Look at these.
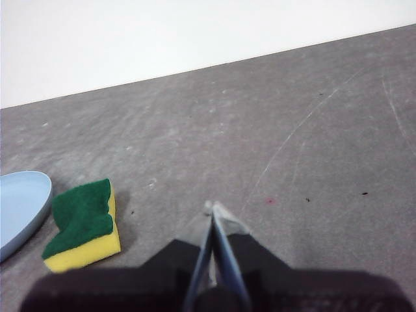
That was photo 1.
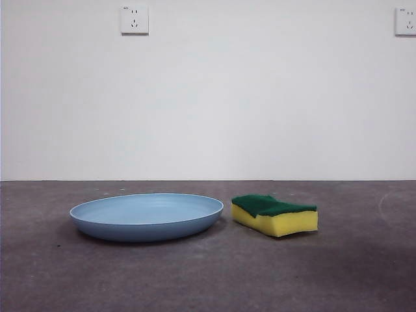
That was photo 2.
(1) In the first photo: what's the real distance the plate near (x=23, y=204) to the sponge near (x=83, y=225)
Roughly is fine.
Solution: That's roughly 17 centimeters.
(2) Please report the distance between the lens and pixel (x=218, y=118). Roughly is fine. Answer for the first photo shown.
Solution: The depth is 50 centimeters.
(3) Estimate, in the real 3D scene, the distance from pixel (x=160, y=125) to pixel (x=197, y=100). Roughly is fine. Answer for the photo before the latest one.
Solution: About 11 centimeters apart.
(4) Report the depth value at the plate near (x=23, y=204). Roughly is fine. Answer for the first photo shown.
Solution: The camera is 40 centimeters from the plate near (x=23, y=204).
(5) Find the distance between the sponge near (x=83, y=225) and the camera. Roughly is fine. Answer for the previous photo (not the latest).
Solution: It's about 29 centimeters away.
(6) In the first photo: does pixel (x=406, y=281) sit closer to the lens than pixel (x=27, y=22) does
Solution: yes
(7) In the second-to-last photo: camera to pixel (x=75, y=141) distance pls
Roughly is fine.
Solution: About 56 centimeters from the camera.
